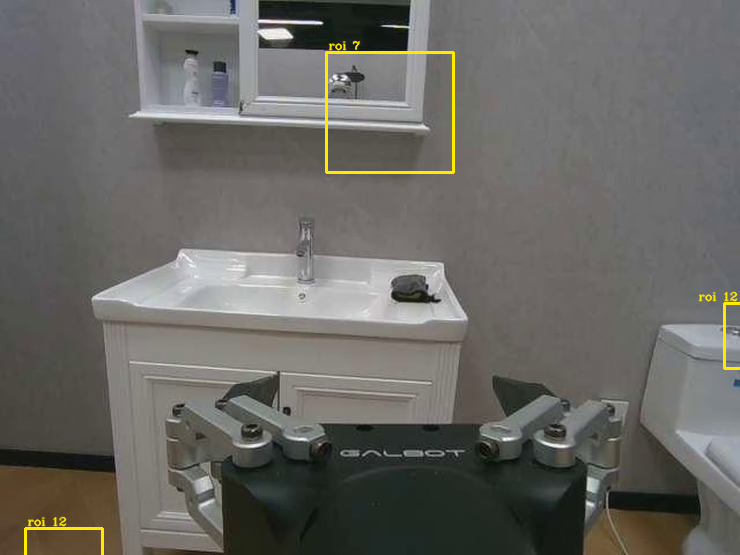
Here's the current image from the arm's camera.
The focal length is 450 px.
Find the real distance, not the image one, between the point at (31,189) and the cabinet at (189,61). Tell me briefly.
Roughly 0.62 metres in a straight line.
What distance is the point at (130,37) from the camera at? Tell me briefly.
Somewhere near 1.20 metres.
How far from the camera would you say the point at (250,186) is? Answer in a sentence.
The camera is 1.28 metres from the point at (250,186).
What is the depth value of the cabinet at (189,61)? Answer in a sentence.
Its depth is about 1.15 metres.
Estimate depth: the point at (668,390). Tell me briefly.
Approximately 1.23 metres.
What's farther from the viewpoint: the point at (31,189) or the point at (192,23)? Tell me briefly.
Farther: the point at (31,189)
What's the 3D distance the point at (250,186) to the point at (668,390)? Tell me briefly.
~1.29 metres
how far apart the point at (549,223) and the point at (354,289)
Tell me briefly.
About 0.57 metres apart.
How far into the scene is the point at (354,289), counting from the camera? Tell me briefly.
1.24 metres from the camera.
